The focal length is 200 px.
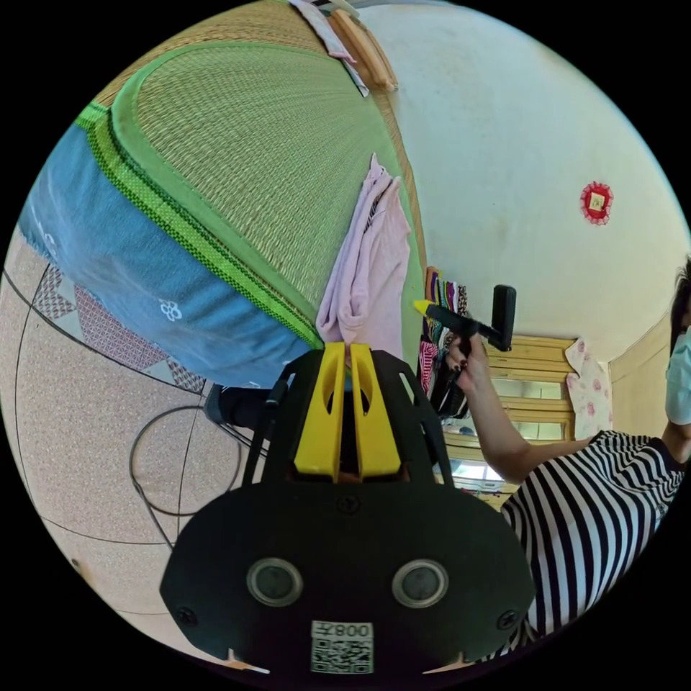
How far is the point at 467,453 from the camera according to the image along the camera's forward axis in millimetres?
1592

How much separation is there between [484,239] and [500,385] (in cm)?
140.3

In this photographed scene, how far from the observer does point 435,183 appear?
821mm

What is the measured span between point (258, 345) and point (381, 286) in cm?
30.1

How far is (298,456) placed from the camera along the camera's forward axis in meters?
0.064

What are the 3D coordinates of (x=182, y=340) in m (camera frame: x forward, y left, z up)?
(0.196, 0.199, 0.014)

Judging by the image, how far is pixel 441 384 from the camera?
155.1 centimetres

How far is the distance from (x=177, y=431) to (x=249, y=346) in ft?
2.283

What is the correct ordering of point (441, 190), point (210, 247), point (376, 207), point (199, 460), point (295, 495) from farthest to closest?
point (441, 190) → point (199, 460) → point (376, 207) → point (210, 247) → point (295, 495)

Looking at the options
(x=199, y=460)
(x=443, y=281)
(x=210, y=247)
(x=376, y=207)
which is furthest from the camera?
(x=443, y=281)

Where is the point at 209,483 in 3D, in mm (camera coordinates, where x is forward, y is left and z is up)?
(662, 612, -578)

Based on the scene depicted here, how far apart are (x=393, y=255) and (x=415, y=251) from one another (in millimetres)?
501

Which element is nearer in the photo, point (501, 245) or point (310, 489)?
point (310, 489)

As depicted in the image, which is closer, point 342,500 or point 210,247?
point 342,500

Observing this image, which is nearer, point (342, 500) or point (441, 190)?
point (342, 500)

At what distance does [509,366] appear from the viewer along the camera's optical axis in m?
1.679

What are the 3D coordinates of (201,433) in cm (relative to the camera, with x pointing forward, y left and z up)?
(65.1, 58.9, -32.5)

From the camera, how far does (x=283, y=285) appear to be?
16.9 centimetres

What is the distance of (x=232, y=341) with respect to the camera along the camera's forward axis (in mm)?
194

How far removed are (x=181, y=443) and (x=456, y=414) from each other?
68.51 inches

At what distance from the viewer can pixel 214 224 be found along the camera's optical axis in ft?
0.341

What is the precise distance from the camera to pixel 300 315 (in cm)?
19.4

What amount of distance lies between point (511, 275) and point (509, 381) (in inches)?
42.16
